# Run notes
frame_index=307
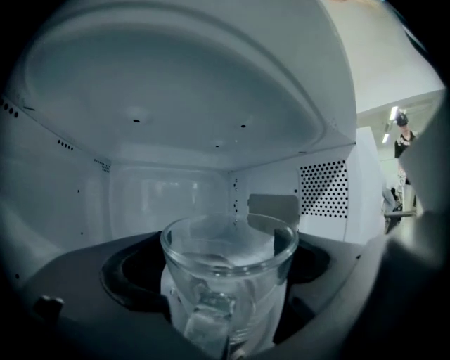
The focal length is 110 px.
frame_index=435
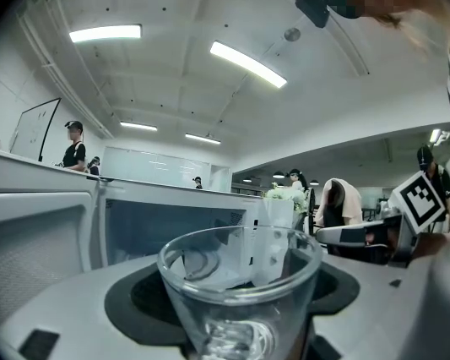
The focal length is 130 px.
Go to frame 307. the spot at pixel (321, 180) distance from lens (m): 0.103
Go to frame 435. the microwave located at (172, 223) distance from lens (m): 0.450
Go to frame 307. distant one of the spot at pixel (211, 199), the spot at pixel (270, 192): spot at pixel (211, 199)
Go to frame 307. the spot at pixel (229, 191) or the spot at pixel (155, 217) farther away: spot at pixel (229, 191)
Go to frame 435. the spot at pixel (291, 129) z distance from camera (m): 2.950
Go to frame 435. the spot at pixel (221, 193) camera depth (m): 0.261
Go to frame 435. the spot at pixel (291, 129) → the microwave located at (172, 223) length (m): 3.481
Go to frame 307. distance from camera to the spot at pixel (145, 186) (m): 0.190
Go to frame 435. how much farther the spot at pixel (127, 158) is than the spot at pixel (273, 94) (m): 1.073
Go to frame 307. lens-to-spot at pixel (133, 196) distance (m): 0.178
